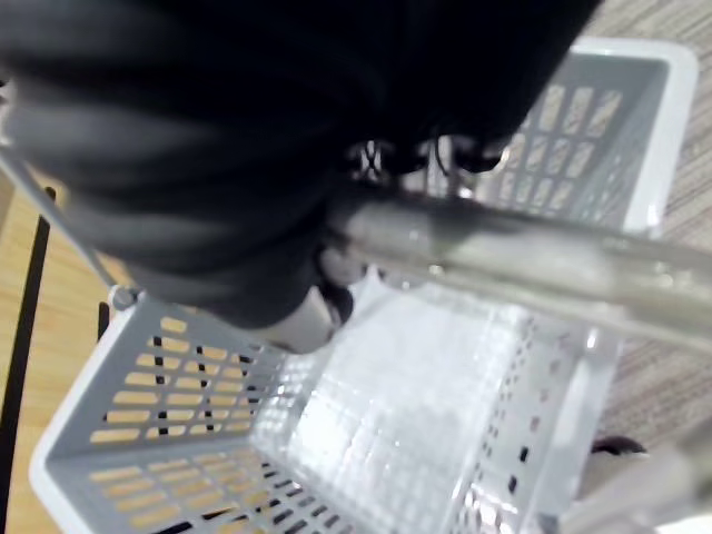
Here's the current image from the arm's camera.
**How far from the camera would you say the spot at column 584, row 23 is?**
5.4 cm, roughly.

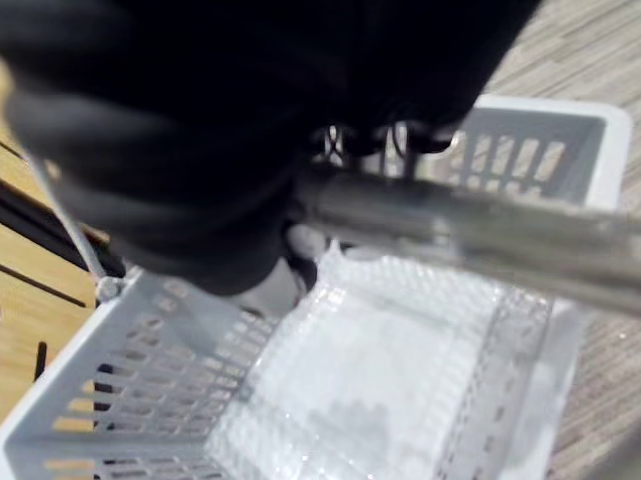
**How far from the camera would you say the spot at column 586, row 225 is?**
6.3 cm, roughly.

